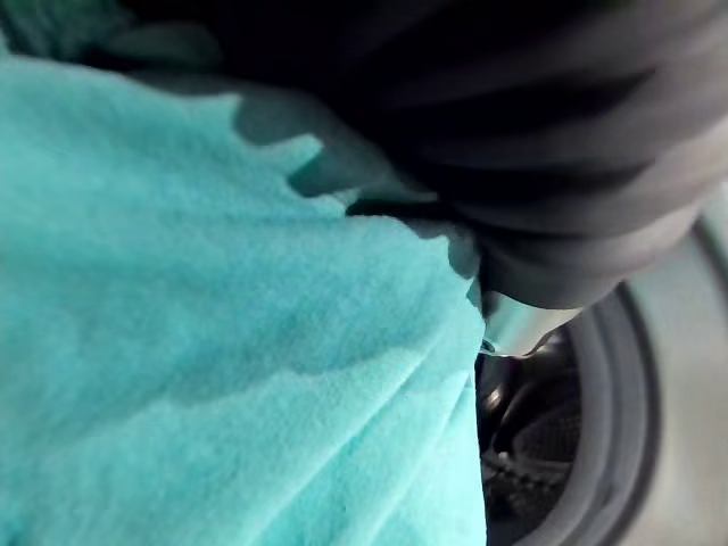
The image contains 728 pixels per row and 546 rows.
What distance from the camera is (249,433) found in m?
0.060

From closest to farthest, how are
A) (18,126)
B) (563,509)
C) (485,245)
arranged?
(18,126), (485,245), (563,509)

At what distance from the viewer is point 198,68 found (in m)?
0.068

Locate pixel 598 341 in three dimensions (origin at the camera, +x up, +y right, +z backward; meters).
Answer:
(-0.037, 0.146, -0.222)

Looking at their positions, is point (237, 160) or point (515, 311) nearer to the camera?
point (237, 160)

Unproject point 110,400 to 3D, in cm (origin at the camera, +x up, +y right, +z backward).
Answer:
(-1.8, -4.0, -5.3)

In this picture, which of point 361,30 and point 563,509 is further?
point 563,509

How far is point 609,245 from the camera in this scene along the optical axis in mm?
65

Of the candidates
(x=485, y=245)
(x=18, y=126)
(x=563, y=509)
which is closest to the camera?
(x=18, y=126)

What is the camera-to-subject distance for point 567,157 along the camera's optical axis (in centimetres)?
5.4

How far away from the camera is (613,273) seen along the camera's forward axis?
69 millimetres

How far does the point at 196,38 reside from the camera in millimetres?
66

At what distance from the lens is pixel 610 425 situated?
216mm

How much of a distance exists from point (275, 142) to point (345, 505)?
70 mm

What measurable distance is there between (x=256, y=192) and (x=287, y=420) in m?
0.042

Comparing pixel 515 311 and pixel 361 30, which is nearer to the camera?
pixel 361 30

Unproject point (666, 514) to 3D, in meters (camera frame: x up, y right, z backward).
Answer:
(-0.129, 0.164, -0.190)

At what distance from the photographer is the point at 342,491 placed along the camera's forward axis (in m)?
0.067

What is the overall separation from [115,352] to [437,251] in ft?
0.194

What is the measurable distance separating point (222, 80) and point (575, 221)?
6.9 cm

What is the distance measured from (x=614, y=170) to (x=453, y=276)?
0.107ft

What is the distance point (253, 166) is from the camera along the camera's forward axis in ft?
0.205

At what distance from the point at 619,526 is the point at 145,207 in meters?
0.284
